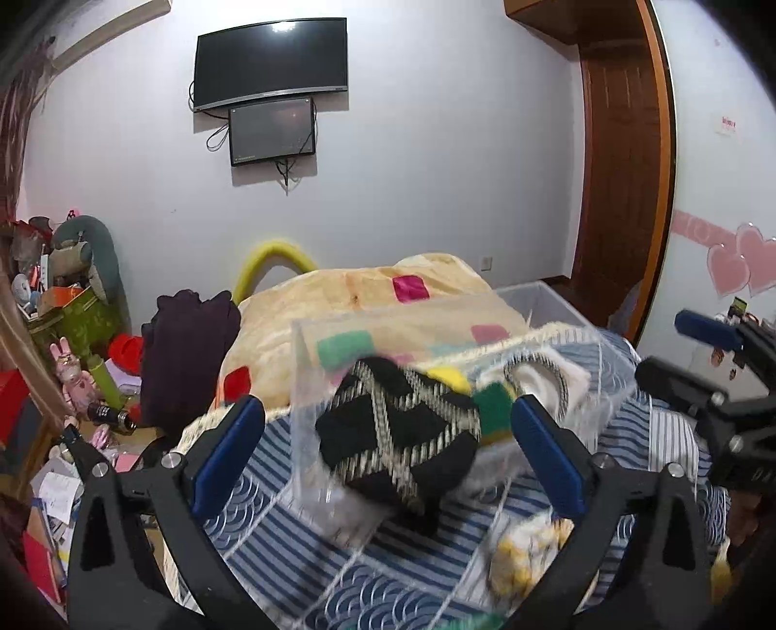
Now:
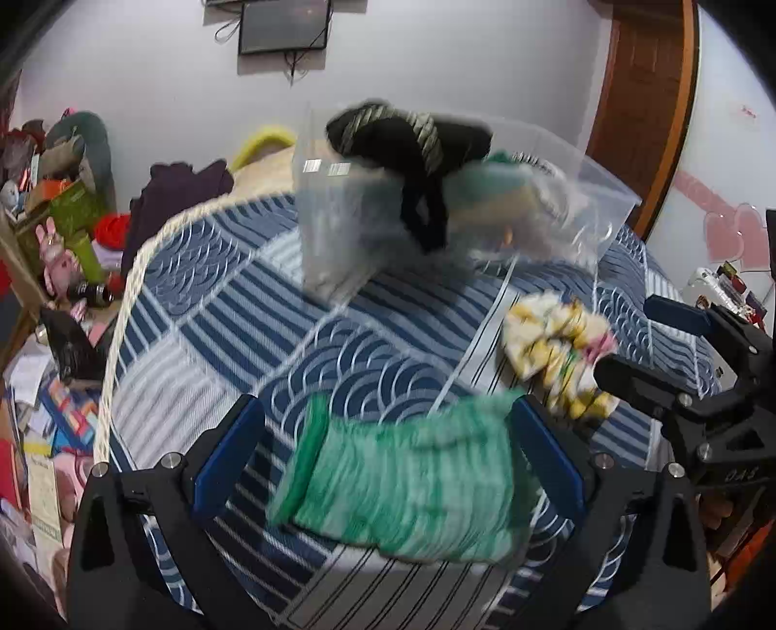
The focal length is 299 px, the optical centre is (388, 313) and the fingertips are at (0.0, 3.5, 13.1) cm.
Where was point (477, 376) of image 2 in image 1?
[471, 592]
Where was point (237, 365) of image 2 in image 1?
[286, 599]
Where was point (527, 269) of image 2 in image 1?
[523, 482]
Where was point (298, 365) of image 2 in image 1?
[330, 599]
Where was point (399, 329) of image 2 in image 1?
[406, 570]
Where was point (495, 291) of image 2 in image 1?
[490, 520]
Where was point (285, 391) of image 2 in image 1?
[324, 618]
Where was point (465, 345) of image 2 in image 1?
[460, 572]
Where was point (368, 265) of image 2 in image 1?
[377, 517]
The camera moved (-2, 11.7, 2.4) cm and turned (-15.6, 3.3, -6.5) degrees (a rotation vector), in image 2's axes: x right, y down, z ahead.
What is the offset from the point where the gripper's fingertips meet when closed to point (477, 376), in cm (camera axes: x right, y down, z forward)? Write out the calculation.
In image 1: (471, 592)
Lens distortion: too large to triangulate
Depth by eye ≈ 14.9 cm
Right of the camera ≈ 4.7 cm
Down from the camera ≈ 3.3 cm
From the fingertips = (right, down, depth) − fingertips = (4.7, 3.3, 14.9) − (0.0, 3.5, 13.1) = (4.7, -0.2, 1.8) cm
If I closed now, would that point be between the fingertips? no
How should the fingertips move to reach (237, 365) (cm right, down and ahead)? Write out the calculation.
In image 1: (286, 599)
Lens distortion: too large to triangulate
Depth by eye ≈ 13.8 cm
Right of the camera ≈ -7.7 cm
Down from the camera ≈ 2.7 cm
From the fingertips = (right, down, depth) − fingertips = (-7.7, 2.7, 13.8) − (0.0, 3.5, 13.1) = (-7.7, -0.8, 0.7) cm
If I closed now, would that point be between the fingertips? no
